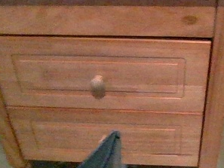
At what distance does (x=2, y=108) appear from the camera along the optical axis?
62.2 centimetres

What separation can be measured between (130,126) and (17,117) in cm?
22.5

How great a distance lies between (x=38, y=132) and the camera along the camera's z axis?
65.2 cm

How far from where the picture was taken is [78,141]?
0.648m

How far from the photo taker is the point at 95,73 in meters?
0.541

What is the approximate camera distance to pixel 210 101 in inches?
20.70

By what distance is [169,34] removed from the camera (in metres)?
0.469

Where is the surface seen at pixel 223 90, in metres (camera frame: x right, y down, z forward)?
(0.196, 0.011, 0.508)

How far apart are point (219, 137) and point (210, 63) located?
0.170 metres

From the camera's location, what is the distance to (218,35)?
454 mm

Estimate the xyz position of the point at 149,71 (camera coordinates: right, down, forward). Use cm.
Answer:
(6.5, -2.2, 51.6)

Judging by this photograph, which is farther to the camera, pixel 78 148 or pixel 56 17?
pixel 78 148

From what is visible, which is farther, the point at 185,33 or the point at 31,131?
the point at 31,131

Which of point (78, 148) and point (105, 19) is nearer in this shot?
point (105, 19)

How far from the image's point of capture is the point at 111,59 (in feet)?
1.703

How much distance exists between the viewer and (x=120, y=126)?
602 millimetres

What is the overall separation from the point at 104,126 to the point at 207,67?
0.238 meters

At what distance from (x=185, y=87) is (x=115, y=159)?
1.484ft

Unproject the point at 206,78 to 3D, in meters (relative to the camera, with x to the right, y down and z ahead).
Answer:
(0.163, -0.009, 0.503)

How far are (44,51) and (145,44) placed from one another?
0.576 ft

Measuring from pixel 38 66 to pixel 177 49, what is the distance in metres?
0.248
